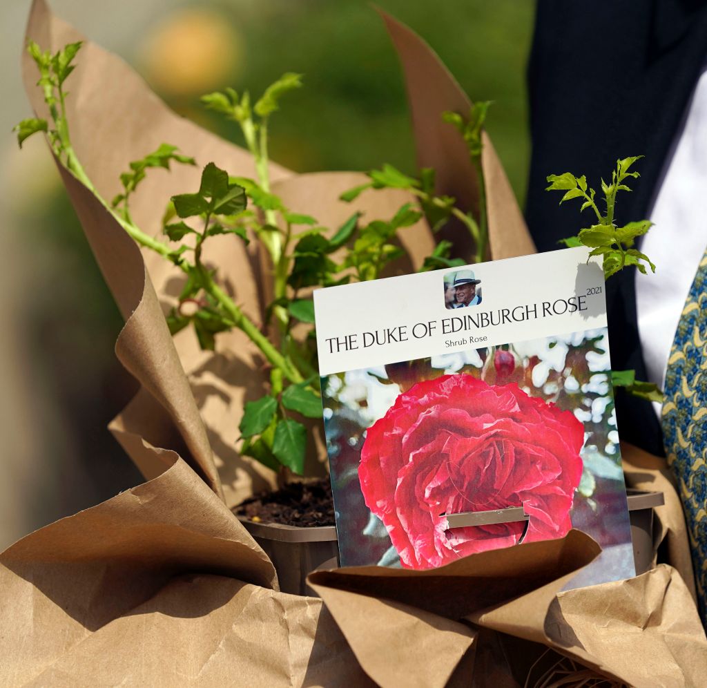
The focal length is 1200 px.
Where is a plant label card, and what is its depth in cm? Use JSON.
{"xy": [472, 412], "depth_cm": 54.2}
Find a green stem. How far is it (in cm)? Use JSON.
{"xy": [166, 250], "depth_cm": 65.4}
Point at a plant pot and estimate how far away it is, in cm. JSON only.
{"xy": [323, 542], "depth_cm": 55.0}
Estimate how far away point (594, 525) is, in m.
0.54
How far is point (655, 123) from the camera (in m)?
0.64
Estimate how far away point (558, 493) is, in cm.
53.7
